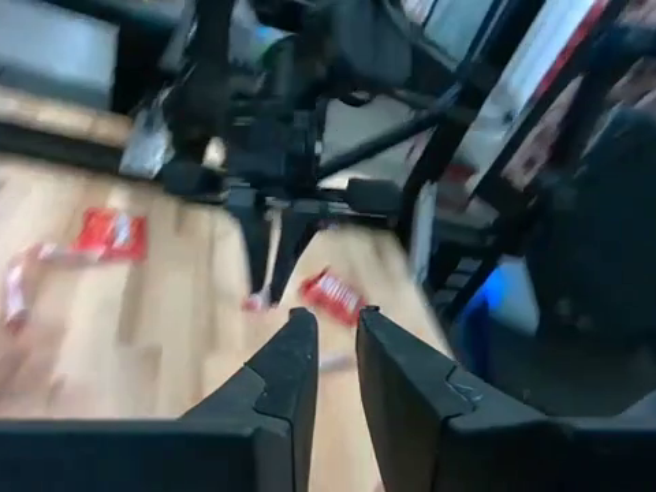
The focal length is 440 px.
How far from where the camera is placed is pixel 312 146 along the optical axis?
29.8cm

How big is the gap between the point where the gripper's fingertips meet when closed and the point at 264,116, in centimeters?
20.3

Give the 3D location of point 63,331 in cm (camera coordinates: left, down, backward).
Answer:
(24.9, 8.0, -39.7)

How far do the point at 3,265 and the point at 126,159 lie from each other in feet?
0.790

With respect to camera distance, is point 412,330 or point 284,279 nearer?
point 284,279

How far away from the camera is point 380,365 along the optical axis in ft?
0.275

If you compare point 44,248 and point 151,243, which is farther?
point 151,243

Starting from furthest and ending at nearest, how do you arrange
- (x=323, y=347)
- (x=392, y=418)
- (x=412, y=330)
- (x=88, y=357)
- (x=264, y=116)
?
(x=412, y=330)
(x=323, y=347)
(x=88, y=357)
(x=264, y=116)
(x=392, y=418)

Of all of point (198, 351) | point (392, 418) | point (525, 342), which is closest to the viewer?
point (392, 418)

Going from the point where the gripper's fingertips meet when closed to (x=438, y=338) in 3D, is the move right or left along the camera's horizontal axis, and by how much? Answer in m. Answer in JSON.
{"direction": "right", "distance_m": 0.144}

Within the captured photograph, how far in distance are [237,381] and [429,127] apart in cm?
63.4

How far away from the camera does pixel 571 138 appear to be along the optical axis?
794 mm

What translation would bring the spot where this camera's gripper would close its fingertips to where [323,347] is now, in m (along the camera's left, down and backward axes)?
(0.009, 0.097, -0.401)

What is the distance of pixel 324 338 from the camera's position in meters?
0.524

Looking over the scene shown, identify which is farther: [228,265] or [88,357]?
[228,265]

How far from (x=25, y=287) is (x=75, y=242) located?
8.3cm

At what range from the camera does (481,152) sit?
11.376 ft

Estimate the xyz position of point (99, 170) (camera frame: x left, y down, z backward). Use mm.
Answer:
(317, -105, -590)

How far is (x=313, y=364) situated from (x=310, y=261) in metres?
0.547

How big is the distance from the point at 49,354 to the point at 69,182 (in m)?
0.272

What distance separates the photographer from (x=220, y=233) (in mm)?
599

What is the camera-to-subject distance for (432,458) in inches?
2.45

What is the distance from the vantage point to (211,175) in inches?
13.15

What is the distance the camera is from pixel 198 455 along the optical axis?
0.035 meters

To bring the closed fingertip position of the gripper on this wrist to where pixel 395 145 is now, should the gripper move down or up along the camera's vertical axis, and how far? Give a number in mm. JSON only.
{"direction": "up", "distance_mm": 167}

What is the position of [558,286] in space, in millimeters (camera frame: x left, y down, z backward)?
(-444, 78, -886)
